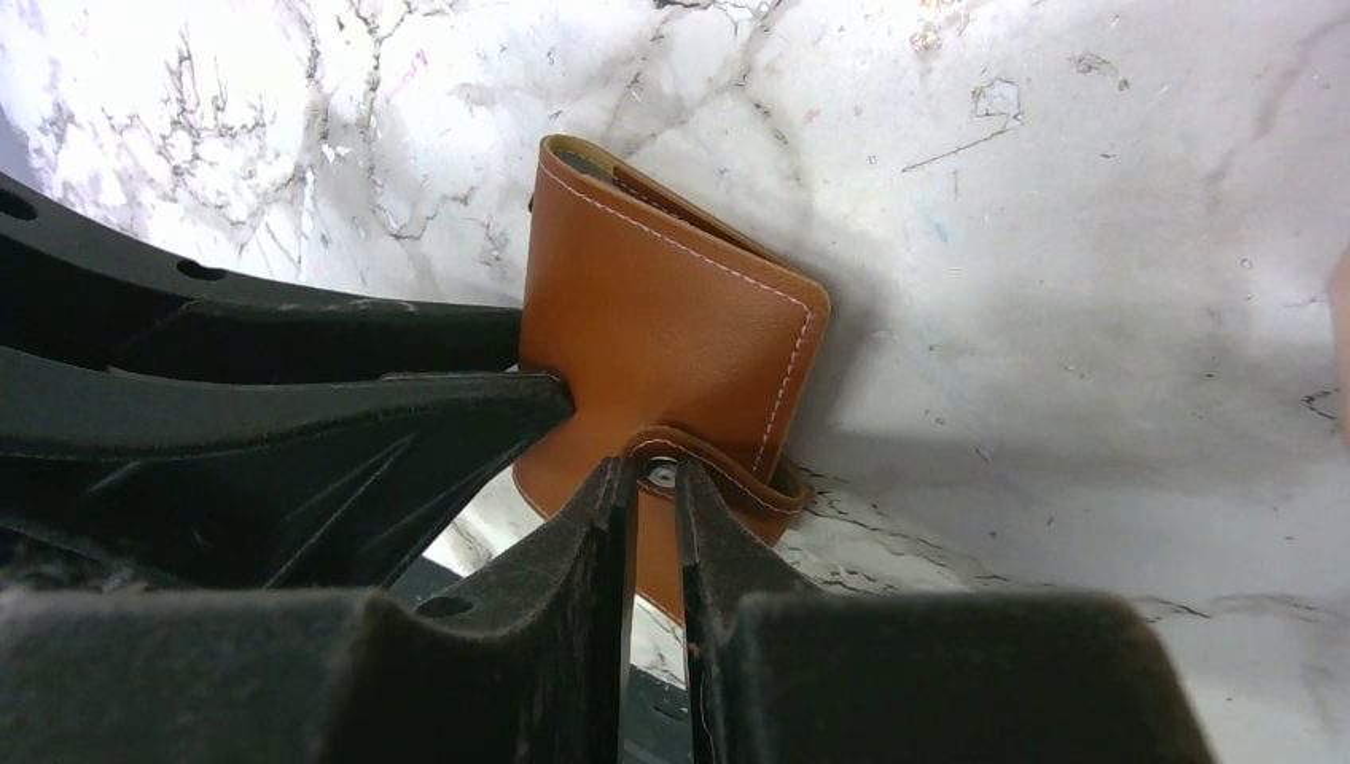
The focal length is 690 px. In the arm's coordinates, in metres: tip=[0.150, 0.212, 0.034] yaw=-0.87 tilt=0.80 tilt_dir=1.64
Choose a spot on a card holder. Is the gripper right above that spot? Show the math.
Card holder: pixel (672, 322)
Going straight down, the gripper lands at: (668, 464)
Error right in the picture ≈ -0.002 m
Error up in the picture ≈ 0.032 m
Picture right, in the arm's axes = (cos(yaw), sin(yaw)) = (cos(-0.87), sin(-0.87)) = (0.645, -0.764)
Picture up, in the arm's axes = (-sin(yaw), cos(yaw)) = (0.764, 0.645)
Move = error right × picture right + error up × picture up = -0.002 × (0.645, -0.764) + 0.032 × (0.764, 0.645) = (0.023, 0.022) m
New position = tip + move = (0.150, 0.212) + (0.023, 0.022) = (0.173, 0.234) m
Distance to move = √(0.023² + 0.022²) = 0.032 m
Lined up (within 0.02 m)? 0.032 ≥ 0.02, so no
